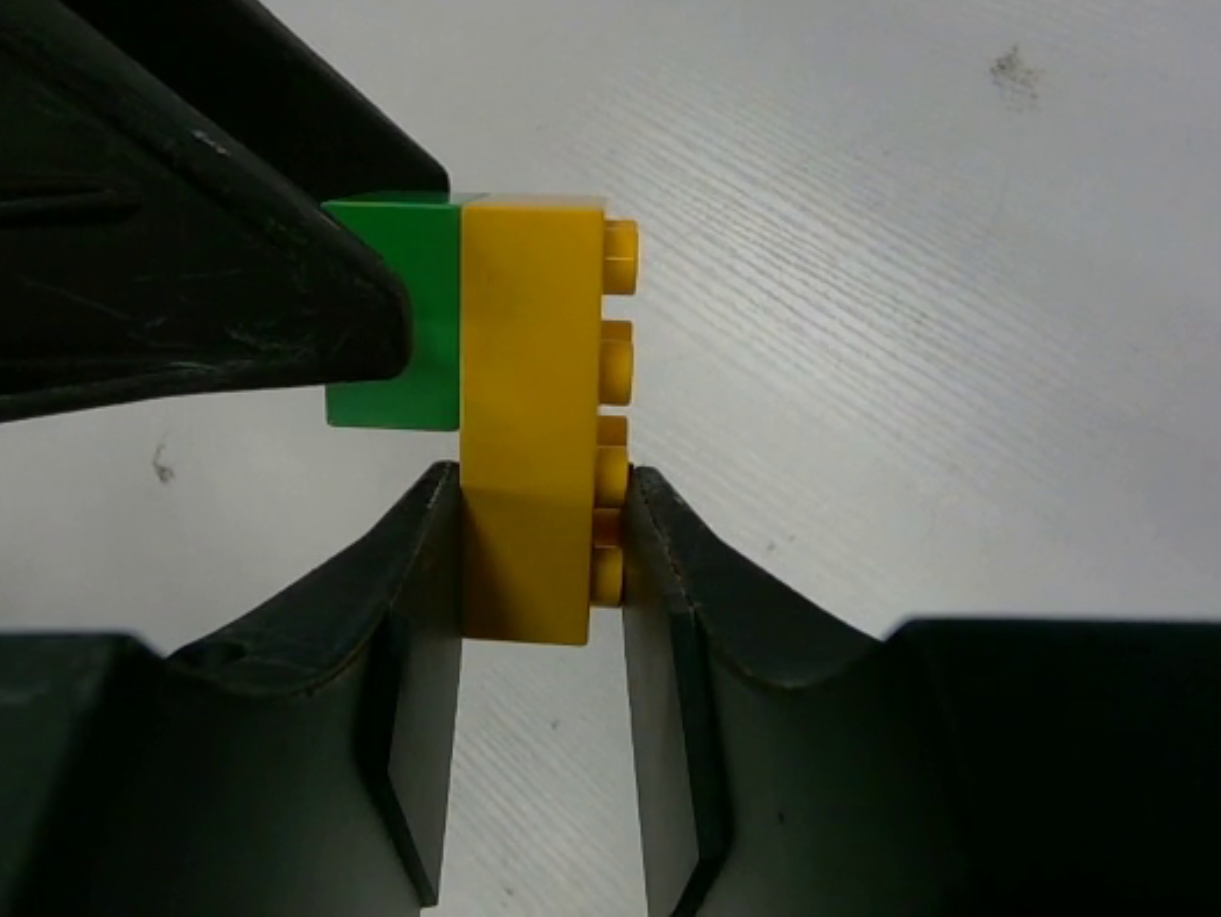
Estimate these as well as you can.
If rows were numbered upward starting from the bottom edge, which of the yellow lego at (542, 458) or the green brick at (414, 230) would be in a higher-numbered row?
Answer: the green brick
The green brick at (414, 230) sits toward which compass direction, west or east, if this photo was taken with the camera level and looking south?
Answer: east
